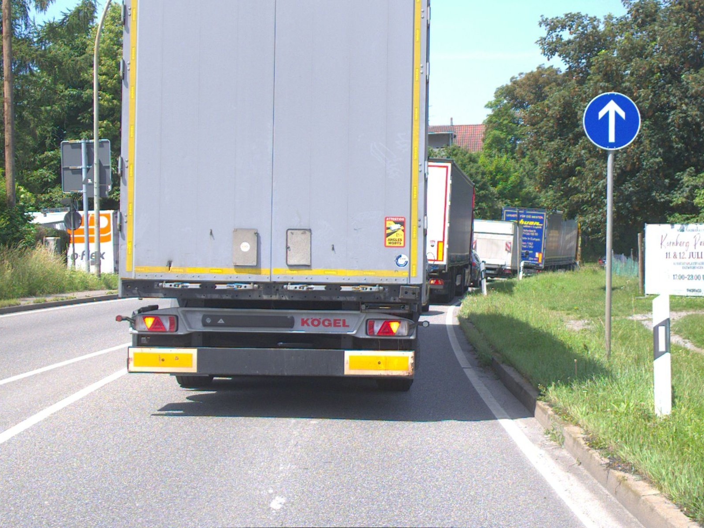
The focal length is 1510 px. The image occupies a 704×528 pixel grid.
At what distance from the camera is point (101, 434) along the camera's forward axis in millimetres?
11646

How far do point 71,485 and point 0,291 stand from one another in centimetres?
2344

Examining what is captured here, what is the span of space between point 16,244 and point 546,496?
1210 inches

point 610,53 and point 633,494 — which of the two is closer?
point 633,494

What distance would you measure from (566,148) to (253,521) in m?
41.6

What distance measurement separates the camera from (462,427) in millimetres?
12447

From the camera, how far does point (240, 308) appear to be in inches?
585

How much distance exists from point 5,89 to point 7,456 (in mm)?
34905

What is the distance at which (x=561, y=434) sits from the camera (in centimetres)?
1182

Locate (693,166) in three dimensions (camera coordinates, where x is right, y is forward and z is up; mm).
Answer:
(9297, 41178, 2636)

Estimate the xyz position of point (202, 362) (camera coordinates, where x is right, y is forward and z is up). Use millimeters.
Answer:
(-1242, 12519, -811)

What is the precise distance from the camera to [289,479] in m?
9.56

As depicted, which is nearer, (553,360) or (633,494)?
(633,494)

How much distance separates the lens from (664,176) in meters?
40.5

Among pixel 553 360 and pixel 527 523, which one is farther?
pixel 553 360

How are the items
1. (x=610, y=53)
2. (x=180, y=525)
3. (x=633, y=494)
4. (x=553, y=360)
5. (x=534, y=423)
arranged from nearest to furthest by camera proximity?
(x=180, y=525) < (x=633, y=494) < (x=534, y=423) < (x=553, y=360) < (x=610, y=53)

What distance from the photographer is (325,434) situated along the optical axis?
1195cm

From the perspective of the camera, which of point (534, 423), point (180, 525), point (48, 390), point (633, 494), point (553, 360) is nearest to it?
point (180, 525)

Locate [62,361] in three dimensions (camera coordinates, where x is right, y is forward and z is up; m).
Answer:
(-3.50, 18.20, -1.17)

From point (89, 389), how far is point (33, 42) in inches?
1285

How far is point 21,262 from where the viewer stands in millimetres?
33665

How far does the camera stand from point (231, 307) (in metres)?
14.2

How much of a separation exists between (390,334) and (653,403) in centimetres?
222
